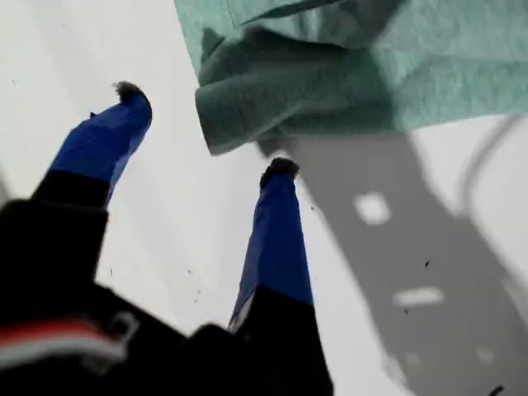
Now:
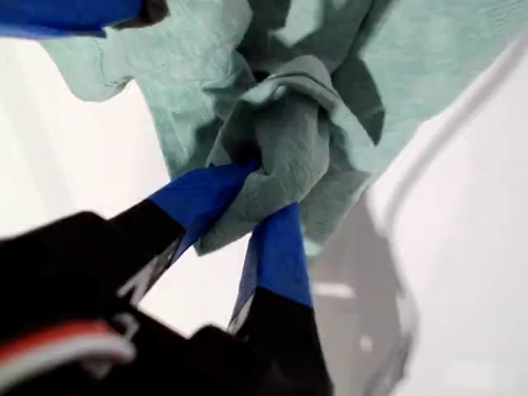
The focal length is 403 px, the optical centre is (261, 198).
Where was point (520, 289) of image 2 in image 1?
out of view
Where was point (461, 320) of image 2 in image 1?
out of view
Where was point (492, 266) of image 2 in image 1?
out of view
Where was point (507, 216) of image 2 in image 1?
out of view
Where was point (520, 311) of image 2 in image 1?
out of view
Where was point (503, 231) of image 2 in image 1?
out of view
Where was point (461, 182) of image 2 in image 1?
out of view
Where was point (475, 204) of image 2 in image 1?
out of view
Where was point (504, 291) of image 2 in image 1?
out of view
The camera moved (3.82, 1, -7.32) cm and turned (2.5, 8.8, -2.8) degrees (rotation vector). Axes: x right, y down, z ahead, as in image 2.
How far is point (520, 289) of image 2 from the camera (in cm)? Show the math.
In image 1: out of view, so can't triangulate
Estimated depth ≈ 18.4 cm
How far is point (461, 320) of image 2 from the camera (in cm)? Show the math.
In image 1: out of view, so can't triangulate
Estimated depth ≈ 20.0 cm
